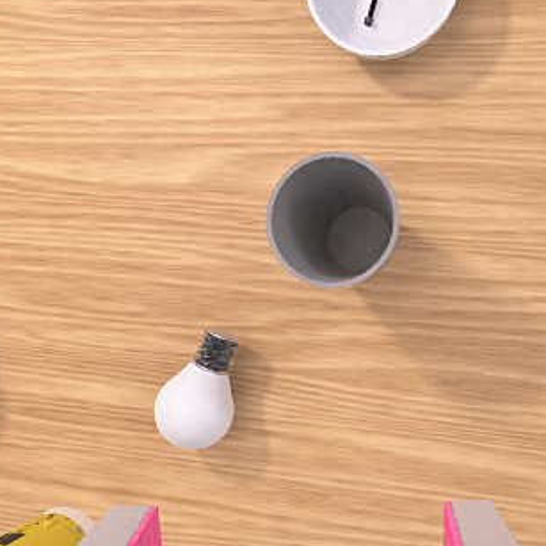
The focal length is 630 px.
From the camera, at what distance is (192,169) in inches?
18.77

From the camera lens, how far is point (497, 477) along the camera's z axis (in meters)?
0.408

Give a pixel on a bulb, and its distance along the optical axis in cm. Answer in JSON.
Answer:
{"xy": [200, 395], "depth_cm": 41.8}

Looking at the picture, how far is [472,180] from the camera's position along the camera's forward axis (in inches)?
16.62

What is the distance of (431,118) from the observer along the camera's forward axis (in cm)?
43.2

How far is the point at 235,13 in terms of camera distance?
47.3 centimetres

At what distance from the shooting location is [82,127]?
1.647 ft

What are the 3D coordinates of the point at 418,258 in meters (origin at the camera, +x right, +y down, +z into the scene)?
(0.101, -0.010, 0.429)

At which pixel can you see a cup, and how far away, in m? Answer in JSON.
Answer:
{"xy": [333, 219], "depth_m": 0.440}

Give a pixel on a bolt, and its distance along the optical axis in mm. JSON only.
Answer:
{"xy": [370, 11], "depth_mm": 437}

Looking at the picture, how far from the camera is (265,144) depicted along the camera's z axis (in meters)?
0.463

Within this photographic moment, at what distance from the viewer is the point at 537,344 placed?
0.405 metres

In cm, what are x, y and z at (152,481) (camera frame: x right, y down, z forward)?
(-9.1, 15.7, 47.6)
